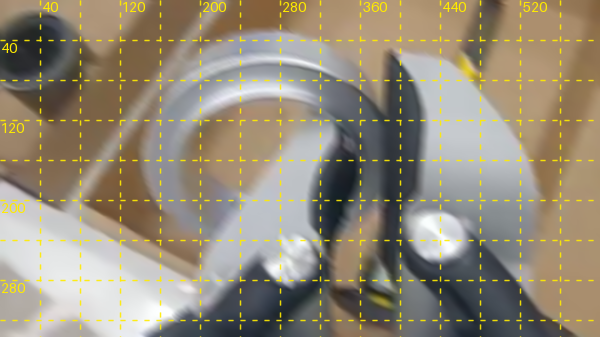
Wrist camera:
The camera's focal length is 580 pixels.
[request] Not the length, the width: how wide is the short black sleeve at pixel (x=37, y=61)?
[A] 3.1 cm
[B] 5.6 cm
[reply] B
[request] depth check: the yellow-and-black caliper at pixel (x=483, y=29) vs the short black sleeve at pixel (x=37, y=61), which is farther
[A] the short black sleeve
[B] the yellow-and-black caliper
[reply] B
